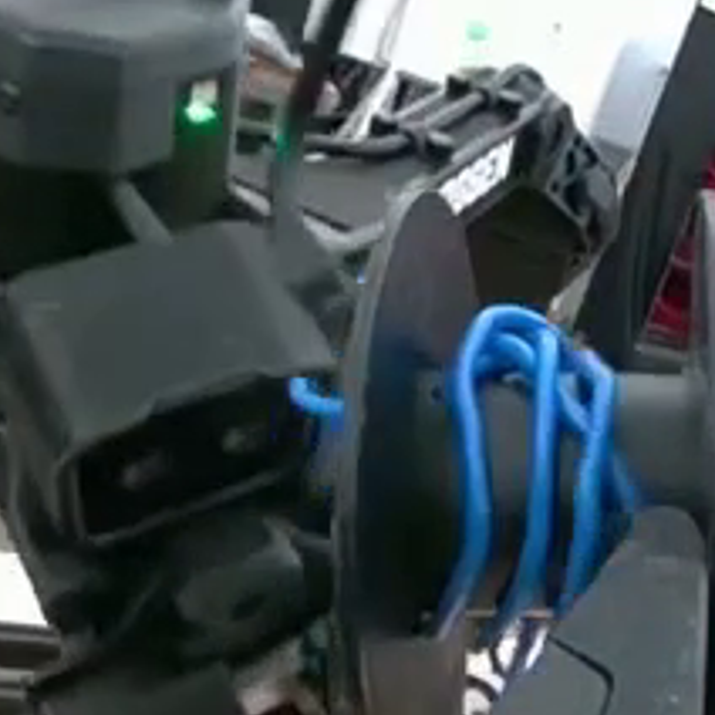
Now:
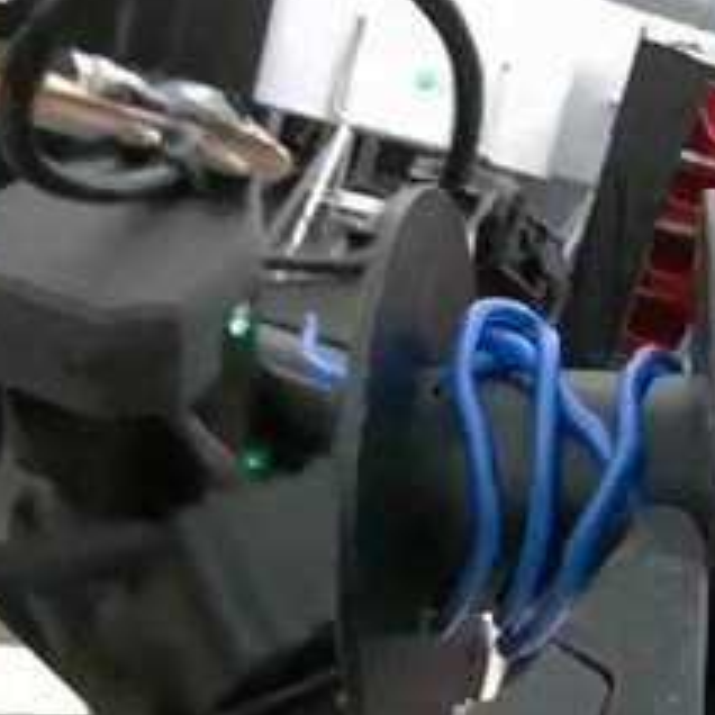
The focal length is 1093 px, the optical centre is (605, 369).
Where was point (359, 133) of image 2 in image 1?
[404, 79]
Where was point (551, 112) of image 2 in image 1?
[600, 74]
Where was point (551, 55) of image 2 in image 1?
[604, 17]
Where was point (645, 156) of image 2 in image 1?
[691, 125]
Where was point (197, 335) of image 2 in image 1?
moved
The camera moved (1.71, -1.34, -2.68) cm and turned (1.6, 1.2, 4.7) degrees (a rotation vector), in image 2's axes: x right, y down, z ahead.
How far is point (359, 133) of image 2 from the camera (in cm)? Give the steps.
Same point in image 1: (404, 79)
Lens distortion: small
Without the rotation = (404, 79) rotated by (-1.6, -1.2, -4.7) degrees = (360, 129)
Parallax in y = 129 − 133 = -4 px, too small to triangulate
Depth by eye ≈ 497.5 cm
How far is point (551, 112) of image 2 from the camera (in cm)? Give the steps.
Same point in image 1: (600, 74)
Lens distortion: small
Without the rotation = (600, 74) rotated by (-1.6, -1.2, -4.7) degrees = (554, 109)
Parallax in x = 554 − 551 = 3 px, too small to triangulate
Depth by eye ≈ 530.3 cm
